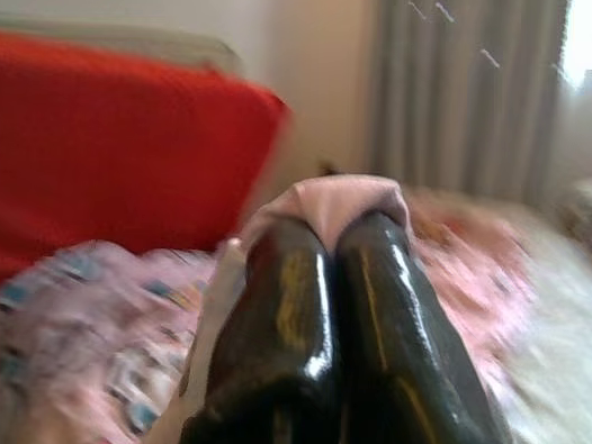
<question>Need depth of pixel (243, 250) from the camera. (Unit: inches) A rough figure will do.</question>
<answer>4</answer>
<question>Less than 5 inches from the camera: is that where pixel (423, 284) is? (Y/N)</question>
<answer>Y</answer>
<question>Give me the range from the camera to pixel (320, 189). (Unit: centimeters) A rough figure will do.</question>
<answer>9</answer>
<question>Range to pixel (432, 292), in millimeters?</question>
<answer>68</answer>
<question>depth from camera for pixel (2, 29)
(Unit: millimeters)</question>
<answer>874</answer>
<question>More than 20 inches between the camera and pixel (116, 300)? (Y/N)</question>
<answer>Y</answer>
